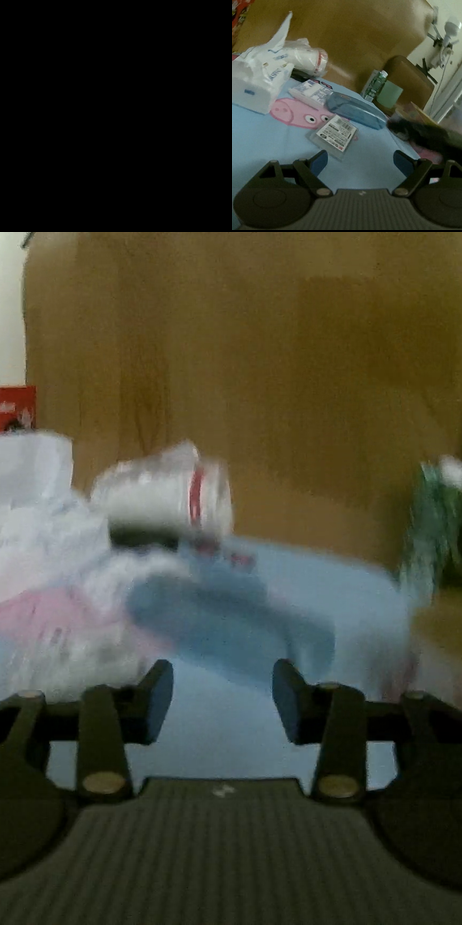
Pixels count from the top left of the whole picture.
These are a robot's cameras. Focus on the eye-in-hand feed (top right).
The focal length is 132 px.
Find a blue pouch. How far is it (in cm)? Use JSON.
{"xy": [355, 111], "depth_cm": 28.0}
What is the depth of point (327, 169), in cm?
14.6
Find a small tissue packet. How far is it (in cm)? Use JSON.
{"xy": [311, 92], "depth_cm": 24.2}
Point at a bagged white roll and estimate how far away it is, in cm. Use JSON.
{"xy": [307, 59], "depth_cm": 29.6}
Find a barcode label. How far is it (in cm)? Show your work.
Position in the image: (336, 135)
Edges: (325, 124), (350, 140)
Apparent size = sqrt((350 - 325)^2 + (140 - 124)^2) = 30 px
Real size: about 4.6 cm
Distance = focal length * real size / apparent size = 132 * 4.6 / 30 = 20.2 cm
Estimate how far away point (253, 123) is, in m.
0.123
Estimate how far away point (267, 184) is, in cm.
5.5
